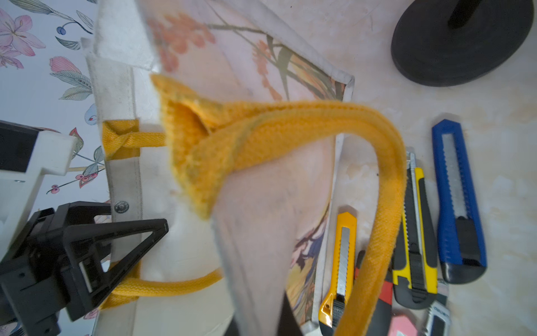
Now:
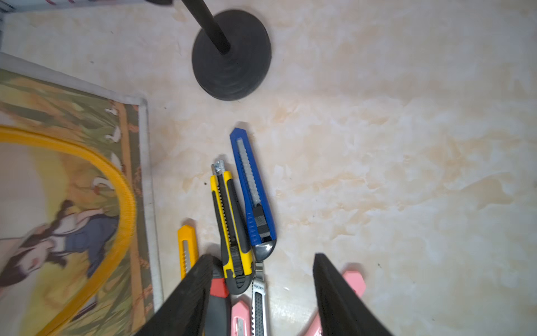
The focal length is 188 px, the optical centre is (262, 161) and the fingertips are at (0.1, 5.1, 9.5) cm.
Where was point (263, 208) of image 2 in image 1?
[475, 224]
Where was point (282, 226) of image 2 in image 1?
[493, 254]
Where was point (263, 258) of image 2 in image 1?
[452, 282]
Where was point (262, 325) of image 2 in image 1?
out of view
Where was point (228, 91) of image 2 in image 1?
[447, 74]
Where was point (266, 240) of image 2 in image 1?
[468, 263]
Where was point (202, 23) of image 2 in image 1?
out of view
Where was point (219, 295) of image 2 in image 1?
[385, 300]
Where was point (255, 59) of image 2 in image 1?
[504, 37]
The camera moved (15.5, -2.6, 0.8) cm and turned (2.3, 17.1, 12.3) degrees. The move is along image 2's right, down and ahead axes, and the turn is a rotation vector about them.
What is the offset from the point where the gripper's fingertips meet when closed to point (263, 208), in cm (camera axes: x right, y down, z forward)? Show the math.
Same point in image 1: (475, 224)
Lens distortion: small
Without the rotation = (475, 224) rotated by (-2.3, -17.1, -12.3) degrees = (385, 185)
Shift in x = 385 - 263 = 122 px
Pixels from centre = 385 - 262 = 123 px
Depth = (focal length × move right - pixels from centre × move ahead) / shift = (188 × 15.5 - 123 × 0.8) / 122 = (2914 - 98.4) / 122 = 2815.6 / 122 = 23.1 cm
Right of the camera ≈ 0.2 cm
Down from the camera ≈ 5.3 cm
From the fingertips = (right, down, depth) - fingertips = (0.2, 5.3, 23.1) - (0.1, 5.1, 9.5) = (0.1, 0.2, 13.6) cm
Would closing now pinch that exact spot? no
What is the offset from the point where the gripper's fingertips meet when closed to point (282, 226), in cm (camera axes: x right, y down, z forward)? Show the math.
Same point in image 1: (493, 254)
Lens distortion: small
Without the rotation = (493, 254) rotated by (-2.3, -17.1, -12.3) degrees = (400, 204)
Shift in x = 400 - 282 = 118 px
Pixels from centre = 400 - 262 = 138 px
Depth = (focal length × move right - pixels from centre × move ahead) / shift = (188 × 15.5 - 138 × 0.8) / 118 = (2914 - 110.4) / 118 = 2803.6 / 118 = 23.8 cm
Right of the camera ≈ 2.6 cm
Down from the camera ≈ 7.6 cm
From the fingertips = (right, down, depth) - fingertips = (2.6, 7.6, 23.8) - (0.1, 5.1, 9.5) = (2.5, 2.5, 14.3) cm
Would closing now pinch that exact spot? no
